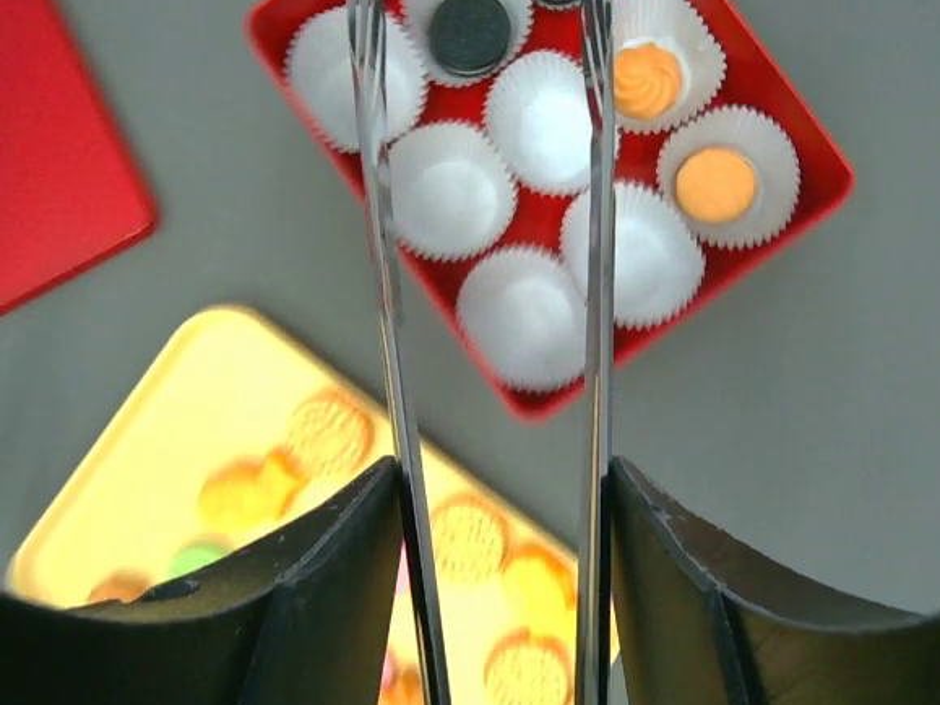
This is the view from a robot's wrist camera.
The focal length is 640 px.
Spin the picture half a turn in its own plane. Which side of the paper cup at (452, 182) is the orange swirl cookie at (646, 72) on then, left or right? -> left
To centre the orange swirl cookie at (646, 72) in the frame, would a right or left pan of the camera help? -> right
